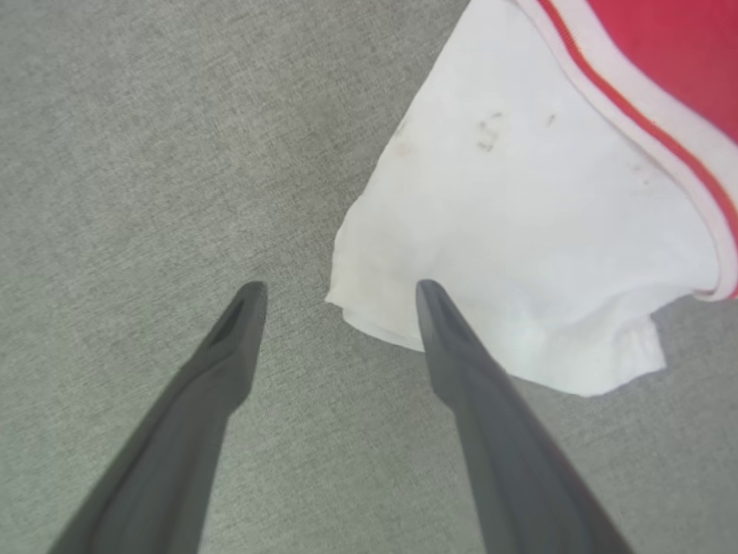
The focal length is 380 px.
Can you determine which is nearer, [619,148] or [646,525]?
[619,148]

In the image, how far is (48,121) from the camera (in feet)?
0.444

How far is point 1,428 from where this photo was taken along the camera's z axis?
5.69 inches

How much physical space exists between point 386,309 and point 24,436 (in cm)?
15.7

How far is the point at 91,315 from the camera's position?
5.51 inches

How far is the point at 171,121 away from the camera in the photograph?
0.441 ft

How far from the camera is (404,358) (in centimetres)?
14.2

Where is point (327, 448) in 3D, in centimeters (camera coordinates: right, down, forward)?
(-1.7, 6.6, 14.6)

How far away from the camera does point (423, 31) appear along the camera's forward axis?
13.3 centimetres

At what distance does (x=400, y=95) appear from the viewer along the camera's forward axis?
0.439 feet

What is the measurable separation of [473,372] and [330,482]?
0.102m

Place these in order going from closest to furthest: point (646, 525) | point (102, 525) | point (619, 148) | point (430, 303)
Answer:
point (102, 525)
point (430, 303)
point (619, 148)
point (646, 525)

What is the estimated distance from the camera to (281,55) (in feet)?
0.438

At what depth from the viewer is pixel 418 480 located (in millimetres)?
149

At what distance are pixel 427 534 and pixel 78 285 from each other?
0.170m

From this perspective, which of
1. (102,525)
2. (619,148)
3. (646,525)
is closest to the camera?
(102,525)

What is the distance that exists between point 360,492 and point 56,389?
12.8cm

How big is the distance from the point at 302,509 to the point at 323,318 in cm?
7.8

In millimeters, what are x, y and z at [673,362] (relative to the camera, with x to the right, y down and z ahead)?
(117, 33, 146)

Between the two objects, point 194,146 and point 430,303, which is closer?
point 430,303

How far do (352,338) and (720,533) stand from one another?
0.192 meters

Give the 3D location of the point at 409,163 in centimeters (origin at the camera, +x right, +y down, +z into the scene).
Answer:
(1.4, -4.1, 13.4)

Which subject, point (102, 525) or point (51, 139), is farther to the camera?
point (51, 139)
